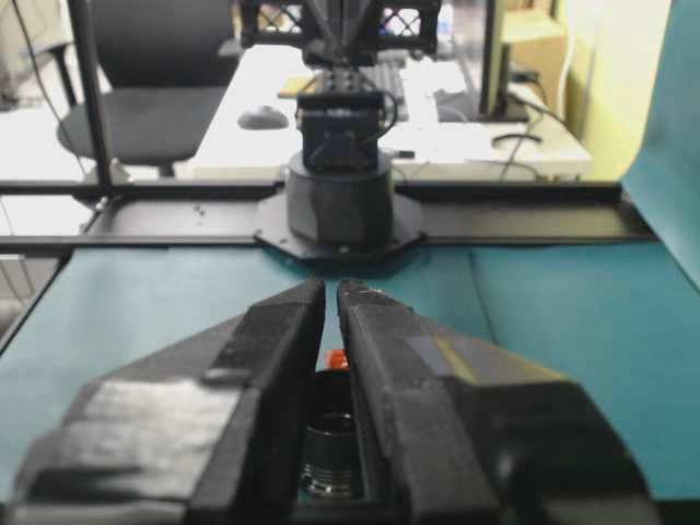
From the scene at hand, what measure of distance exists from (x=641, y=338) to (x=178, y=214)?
0.58m

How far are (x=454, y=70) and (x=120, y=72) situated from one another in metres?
1.14

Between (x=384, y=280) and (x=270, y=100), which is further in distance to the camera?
(x=270, y=100)

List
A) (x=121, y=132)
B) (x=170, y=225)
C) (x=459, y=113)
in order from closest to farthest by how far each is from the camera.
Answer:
(x=170, y=225)
(x=459, y=113)
(x=121, y=132)

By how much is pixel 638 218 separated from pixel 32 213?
79.6 centimetres

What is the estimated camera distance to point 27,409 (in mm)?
546

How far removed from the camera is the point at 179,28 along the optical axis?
2120mm

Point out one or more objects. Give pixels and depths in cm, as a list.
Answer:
- holder [329,438]: 44.8 cm

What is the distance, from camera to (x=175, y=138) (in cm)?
182.2

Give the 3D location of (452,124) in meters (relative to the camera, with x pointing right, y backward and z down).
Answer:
(0.164, -1.269, -0.317)

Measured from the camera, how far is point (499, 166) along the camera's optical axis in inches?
43.41

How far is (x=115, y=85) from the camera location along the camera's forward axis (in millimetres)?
2205

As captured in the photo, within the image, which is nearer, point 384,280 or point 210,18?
point 384,280

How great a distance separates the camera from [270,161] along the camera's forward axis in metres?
1.10

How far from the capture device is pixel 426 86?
1.50 meters

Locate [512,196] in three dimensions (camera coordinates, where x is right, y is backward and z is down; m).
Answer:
(0.204, -0.940, -0.135)

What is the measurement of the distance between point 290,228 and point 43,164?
2.15m

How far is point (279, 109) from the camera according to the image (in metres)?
1.35
